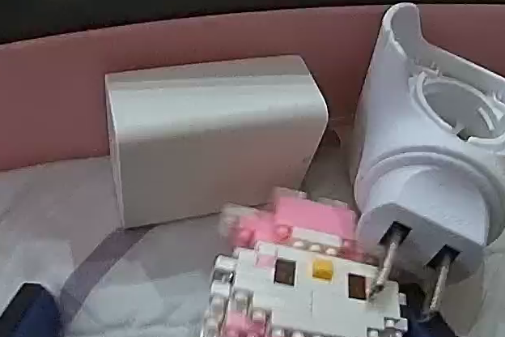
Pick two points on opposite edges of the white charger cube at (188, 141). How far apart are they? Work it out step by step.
Actual span: about 5.0 cm
Edges: (110, 151), (326, 124)
Span in the image = sqrt((326 - 110)^2 + (151 - 124)^2) = 218 px
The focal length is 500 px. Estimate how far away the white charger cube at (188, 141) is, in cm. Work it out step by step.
Distance = focal length * actual span / span in the image = 500 * 5.0 / 218 = 11.5 cm
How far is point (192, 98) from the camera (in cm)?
10.9
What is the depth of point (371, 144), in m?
0.11
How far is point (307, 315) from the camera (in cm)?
9.0
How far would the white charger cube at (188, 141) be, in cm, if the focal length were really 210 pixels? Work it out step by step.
Distance = focal length * actual span / span in the image = 210 * 5.0 / 218 = 4.8 cm
